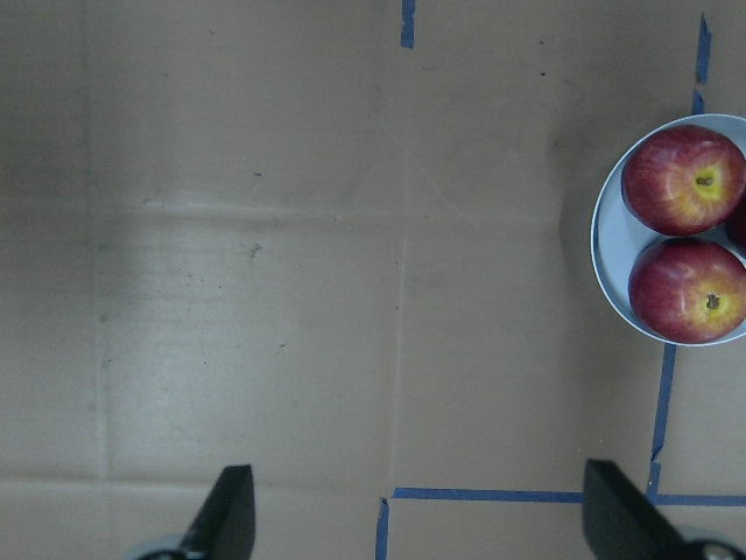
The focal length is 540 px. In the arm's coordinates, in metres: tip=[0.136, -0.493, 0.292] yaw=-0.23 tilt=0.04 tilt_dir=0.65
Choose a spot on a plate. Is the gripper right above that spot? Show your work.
Plate: at (620, 236)
Spot straight below the gripper: (384, 326)
Gap right in the image ≈ 0.190 m
Gap up in the image ≈ 0.069 m
Image right, in the arm's axes = (cos(yaw), sin(yaw)) = (cos(-0.23), sin(-0.23)) = (0.974, -0.228)
Image up, in the arm's axes = (-sin(yaw), cos(yaw)) = (0.228, 0.974)
Move = gap right × image right + gap up × image up = 0.190 × (0.974, -0.228) + 0.069 × (0.228, 0.974) = (0.201, 0.024) m
Target = tip + move = (0.136, -0.493) + (0.201, 0.024) = (0.337, -0.469) m
Length of the move = √(0.201² + 0.024²) = 0.202 m
Lined up (within 0.02 m)? 0.202 ≥ 0.02, so no
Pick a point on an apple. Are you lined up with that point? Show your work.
Apple: at (684, 174)
Spot straight below the gripper: (384, 326)
Gap right in the image ≈ 0.204 m
Gap up in the image ≈ 0.109 m
Image right, in the arm's axes = (cos(yaw), sin(yaw)) = (cos(-0.23), sin(-0.23)) = (0.974, -0.228)
Image up, in the arm's axes = (-sin(yaw), cos(yaw)) = (0.228, 0.974)
Move = gap right × image right + gap up × image up = 0.204 × (0.974, -0.228) + 0.109 × (0.228, 0.974) = (0.224, 0.060) m
Target = tip + move = (0.136, -0.493) + (0.224, 0.060) = (0.360, -0.433) m
Length of the move = √(0.224² + 0.060²) = 0.232 m
Lined up (within 0.02 m)? 0.232 ≥ 0.02, so no
